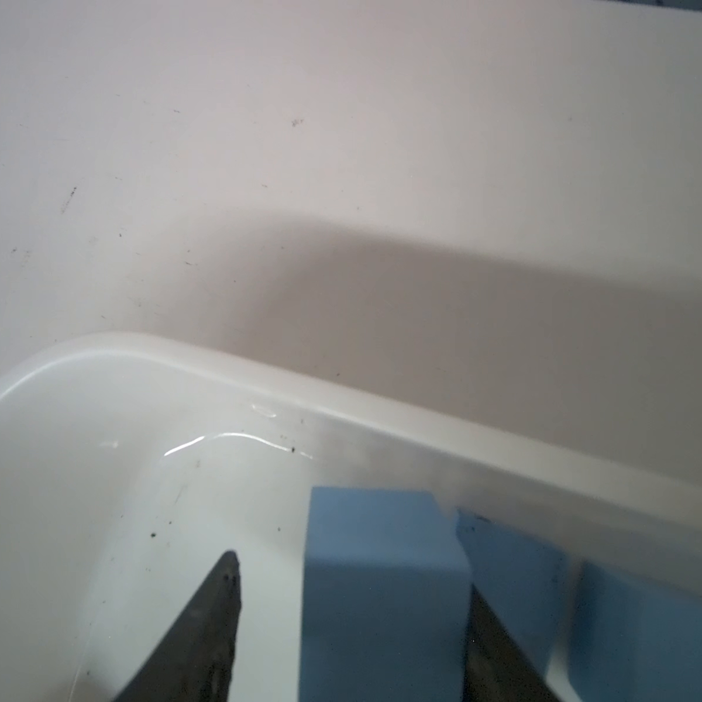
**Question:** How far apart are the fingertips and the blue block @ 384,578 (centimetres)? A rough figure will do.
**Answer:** Looks like 3 cm.

